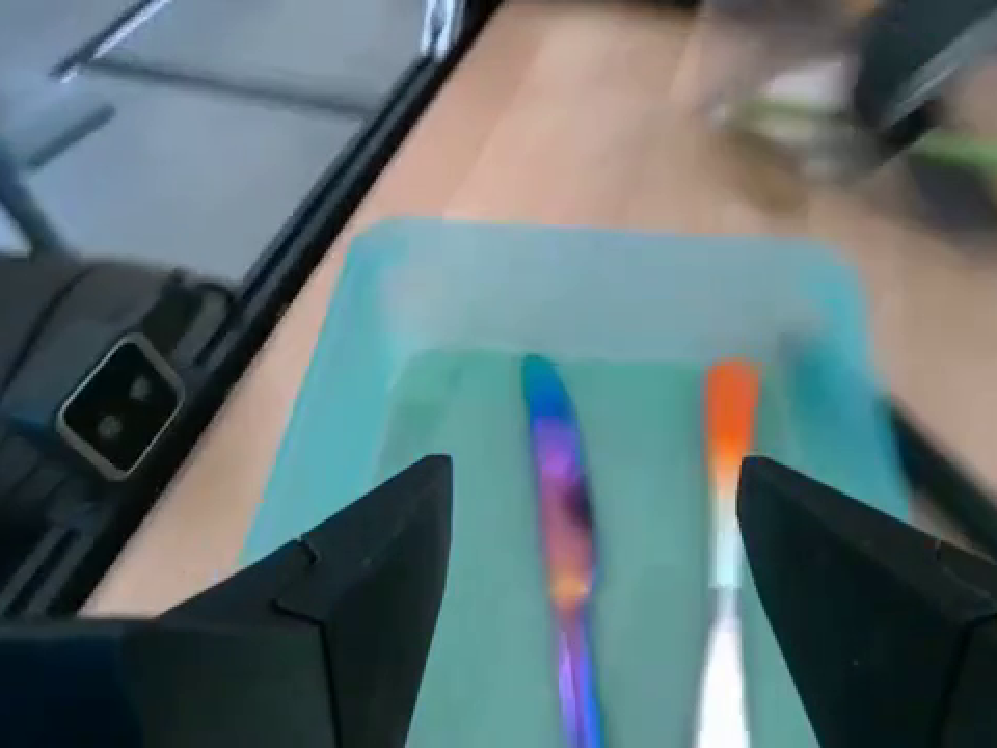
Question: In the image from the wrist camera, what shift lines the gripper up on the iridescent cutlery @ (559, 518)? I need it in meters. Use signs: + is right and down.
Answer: -0.004, 0.086

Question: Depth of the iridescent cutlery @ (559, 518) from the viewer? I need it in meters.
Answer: 0.253

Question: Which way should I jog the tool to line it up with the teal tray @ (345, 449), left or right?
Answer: left

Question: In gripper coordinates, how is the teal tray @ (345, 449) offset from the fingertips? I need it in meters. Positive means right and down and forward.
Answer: -0.085, 0.063, 0.133

